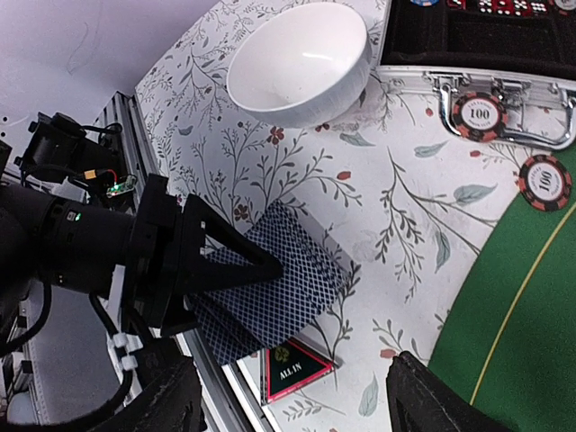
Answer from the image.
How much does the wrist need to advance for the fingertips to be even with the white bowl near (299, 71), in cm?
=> About 23.2 cm.
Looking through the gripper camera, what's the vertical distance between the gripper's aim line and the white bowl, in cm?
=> 9.4 cm up.
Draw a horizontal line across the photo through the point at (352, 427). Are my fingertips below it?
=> No.
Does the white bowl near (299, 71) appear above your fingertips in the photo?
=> Yes.
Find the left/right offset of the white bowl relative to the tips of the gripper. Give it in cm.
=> 0.9 cm to the right.
